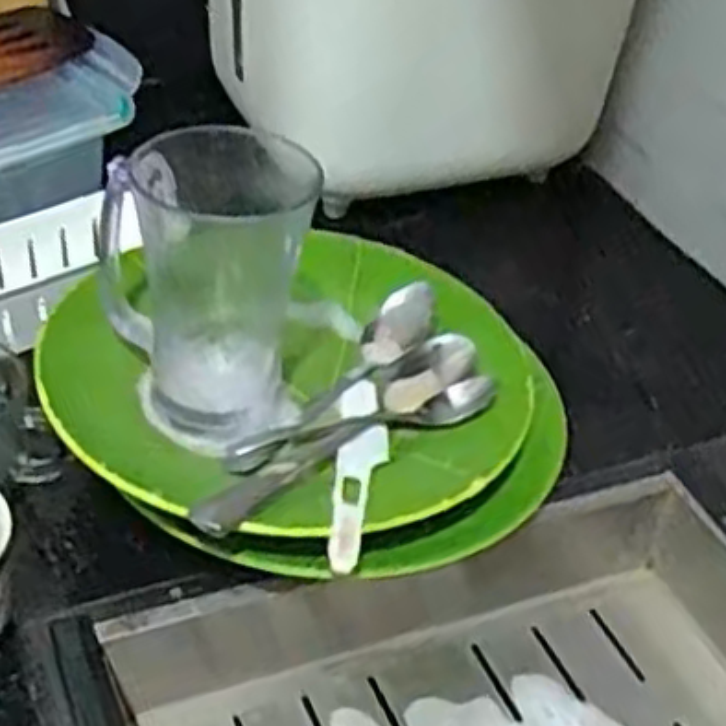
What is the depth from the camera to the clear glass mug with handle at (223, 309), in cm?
53.4
